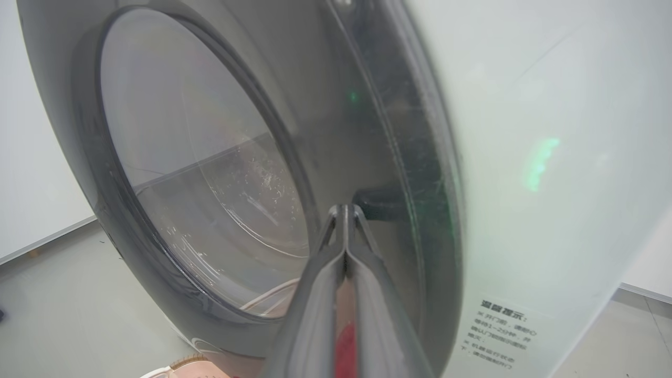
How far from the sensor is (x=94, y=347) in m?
0.518

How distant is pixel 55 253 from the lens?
2.441ft

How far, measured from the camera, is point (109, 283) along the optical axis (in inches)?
26.17

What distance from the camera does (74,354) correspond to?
500mm

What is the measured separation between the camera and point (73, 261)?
2.370ft

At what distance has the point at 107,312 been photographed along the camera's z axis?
1.943 feet

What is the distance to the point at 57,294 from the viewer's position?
623mm

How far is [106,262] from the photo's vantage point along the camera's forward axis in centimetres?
72.8

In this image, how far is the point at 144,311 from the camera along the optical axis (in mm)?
598
